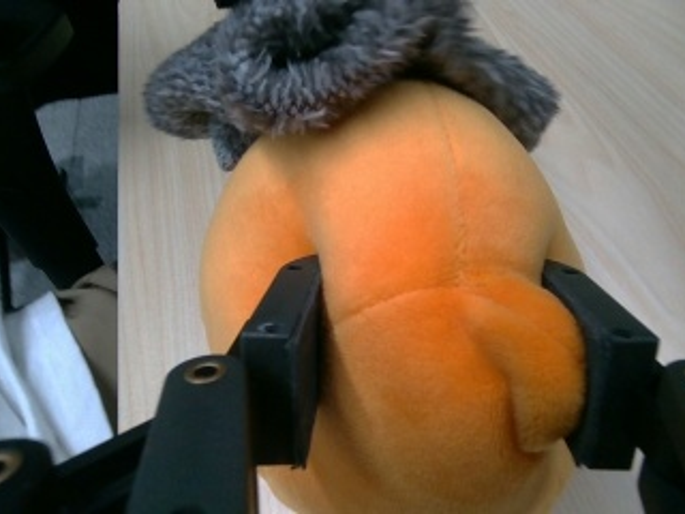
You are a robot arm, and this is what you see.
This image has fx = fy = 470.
distance from camera to the orange plush toy seen at x=409, y=279? Report lengths in mm. Just the number. 78
Can you tell how far the spot at pixel x=7, y=146 is from the camera? Report lengths in mm. Just the number. 362
Please compute the straight-line distance between the spot at pixel x=281, y=420 and the orange plush toy seen at x=409, y=279. Report lengths in mm. Just the number. 30
How far off is the spot at pixel x=230, y=433 from whoever took this picture? Report lengths in mm. Just the number. 56
What's nearer the camera in this picture, the spot at pixel x=58, y=255 or the spot at pixel x=317, y=305? spot at pixel x=317, y=305
